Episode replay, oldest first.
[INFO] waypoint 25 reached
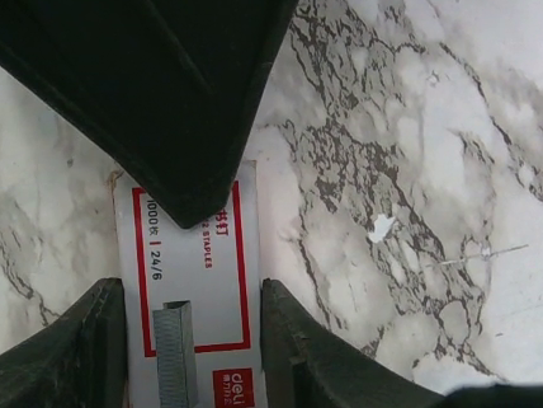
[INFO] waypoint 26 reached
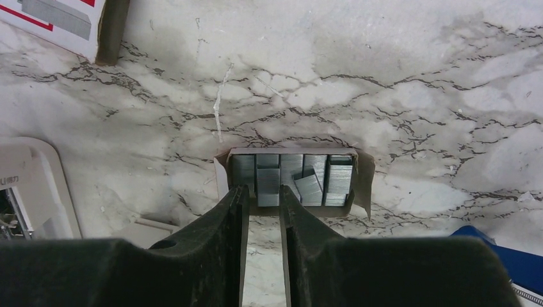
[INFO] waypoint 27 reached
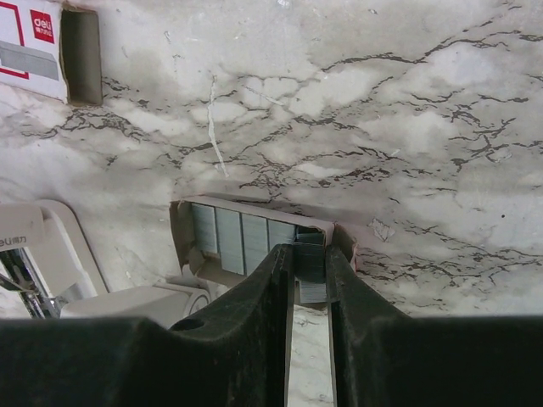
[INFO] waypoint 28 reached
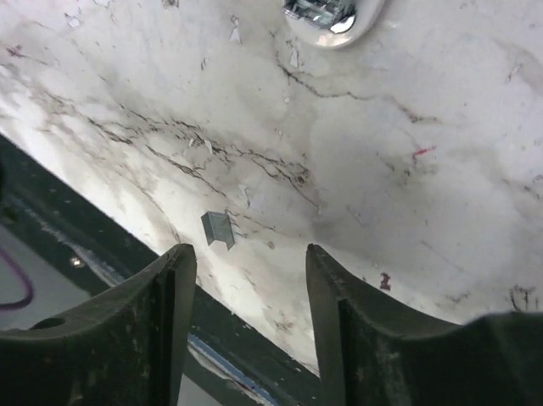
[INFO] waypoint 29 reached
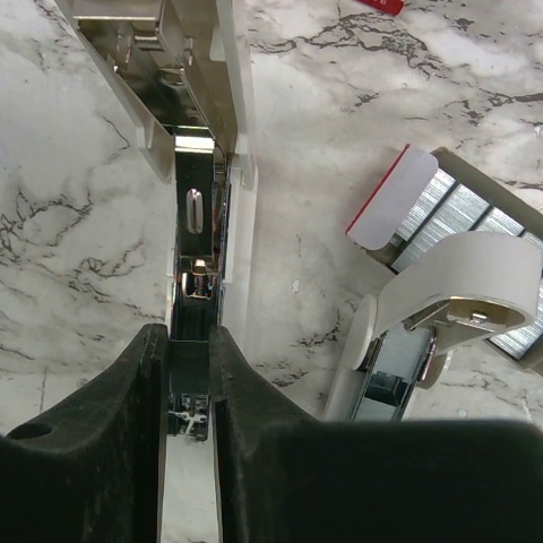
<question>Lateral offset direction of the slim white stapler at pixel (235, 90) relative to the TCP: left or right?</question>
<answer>Right</answer>
